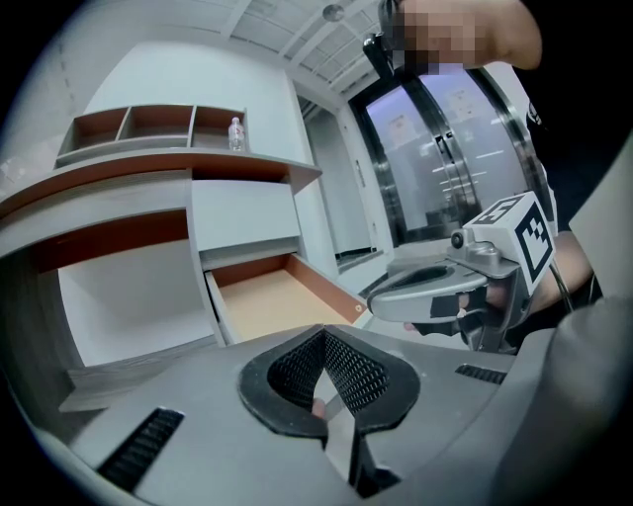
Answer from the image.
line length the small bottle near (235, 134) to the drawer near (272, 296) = 70.2 cm
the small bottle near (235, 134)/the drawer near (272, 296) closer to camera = the drawer
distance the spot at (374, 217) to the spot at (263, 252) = 154.1 cm
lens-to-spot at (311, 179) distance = 38.4 cm
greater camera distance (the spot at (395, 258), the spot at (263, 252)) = the spot at (395, 258)
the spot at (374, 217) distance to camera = 159.2 cm
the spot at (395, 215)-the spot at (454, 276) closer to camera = the spot at (454, 276)
